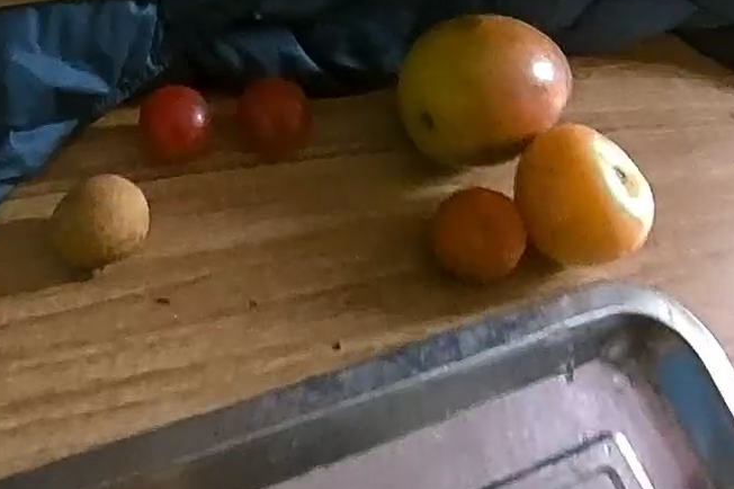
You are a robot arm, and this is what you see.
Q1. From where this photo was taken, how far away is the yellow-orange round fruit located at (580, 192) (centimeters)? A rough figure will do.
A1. 24

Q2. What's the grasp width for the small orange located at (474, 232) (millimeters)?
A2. 30

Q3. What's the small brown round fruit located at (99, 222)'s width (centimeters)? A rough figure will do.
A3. 3

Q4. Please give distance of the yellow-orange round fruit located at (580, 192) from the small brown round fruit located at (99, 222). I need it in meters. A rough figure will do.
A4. 0.14

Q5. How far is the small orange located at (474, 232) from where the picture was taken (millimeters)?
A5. 249

